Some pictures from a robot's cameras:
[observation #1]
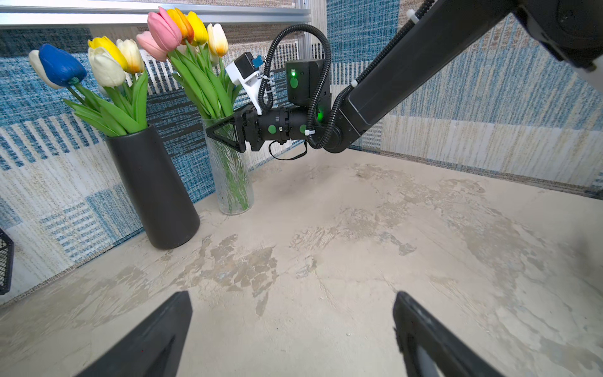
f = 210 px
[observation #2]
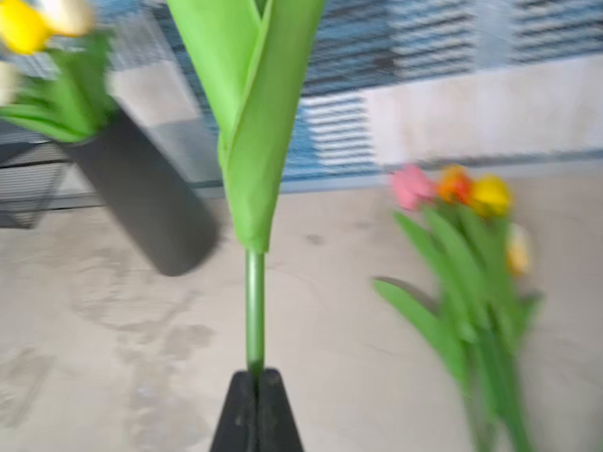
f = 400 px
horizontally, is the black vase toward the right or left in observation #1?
left
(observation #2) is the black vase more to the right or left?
left
